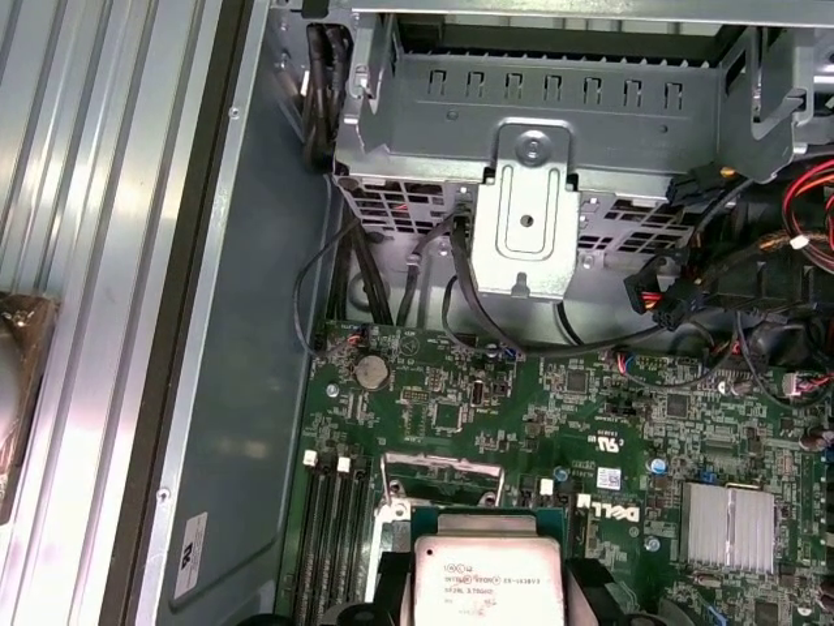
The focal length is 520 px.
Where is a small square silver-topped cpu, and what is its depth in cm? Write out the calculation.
Pixel: (482, 581)
Opposite edges: (415, 580), (560, 580)
Size in the image = 560 - 415 = 145 px
Real size: about 4.2 cm
Distance from the camera = focal length * real size / size in the image = 520 * 4.2 / 145 = 15.1 cm
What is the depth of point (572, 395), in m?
0.306
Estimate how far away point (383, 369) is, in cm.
31.0
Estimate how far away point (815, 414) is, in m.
0.293
